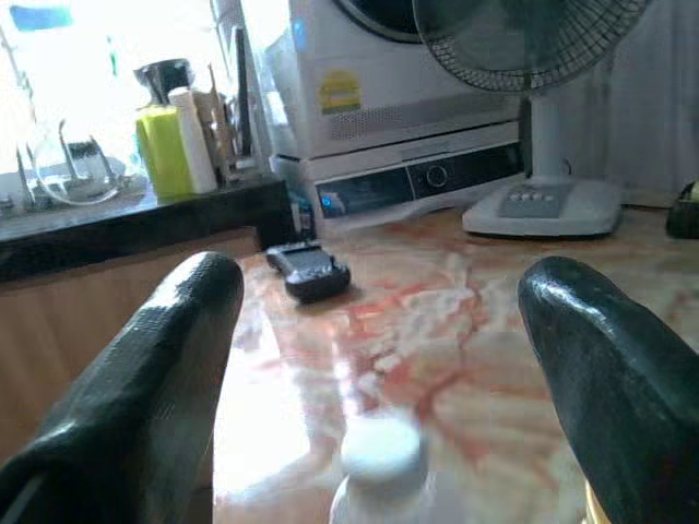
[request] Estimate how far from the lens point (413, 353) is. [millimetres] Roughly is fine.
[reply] 451
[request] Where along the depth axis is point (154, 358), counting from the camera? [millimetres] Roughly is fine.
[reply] 64
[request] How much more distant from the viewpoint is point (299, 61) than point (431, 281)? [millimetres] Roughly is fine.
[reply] 301
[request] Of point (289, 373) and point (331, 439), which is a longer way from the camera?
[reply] point (289, 373)
